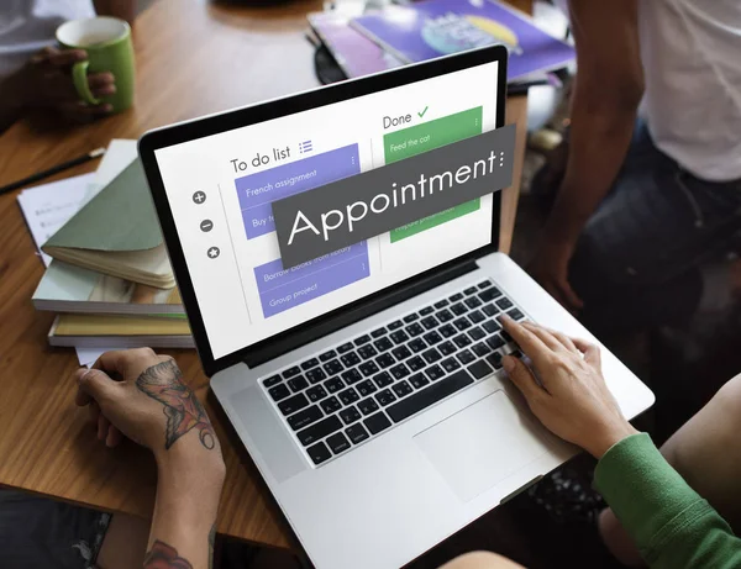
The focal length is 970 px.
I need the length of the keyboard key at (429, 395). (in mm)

87 millimetres.

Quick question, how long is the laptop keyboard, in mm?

253 millimetres.

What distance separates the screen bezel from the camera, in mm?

846 millimetres.

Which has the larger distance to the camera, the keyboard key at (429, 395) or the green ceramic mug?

The green ceramic mug.

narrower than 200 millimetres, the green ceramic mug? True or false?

True.

